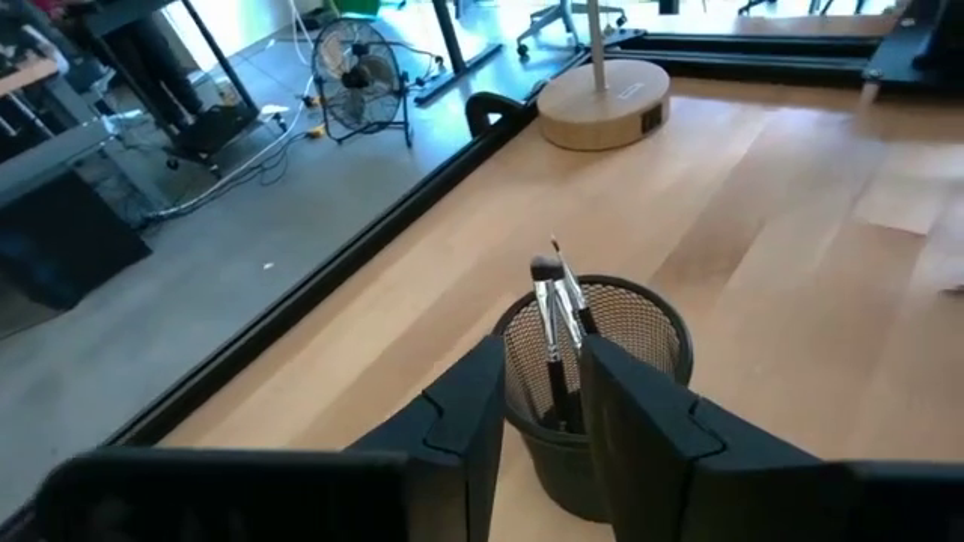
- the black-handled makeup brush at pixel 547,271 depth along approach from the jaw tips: 12.8 cm
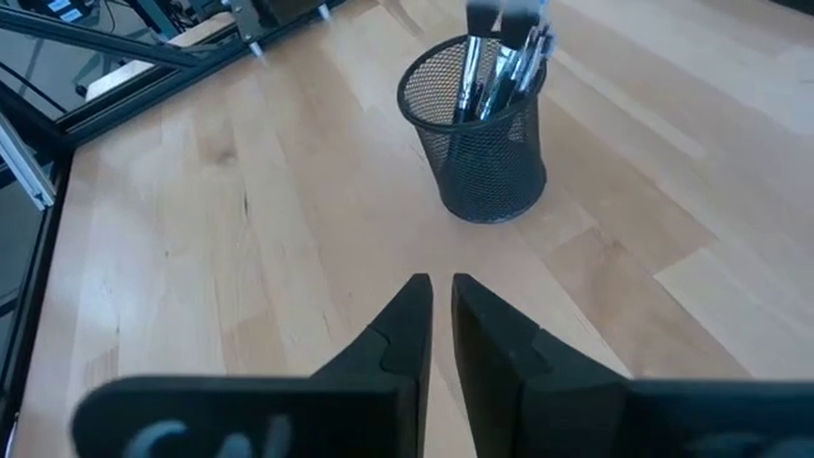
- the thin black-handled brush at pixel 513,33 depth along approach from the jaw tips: 17.5 cm
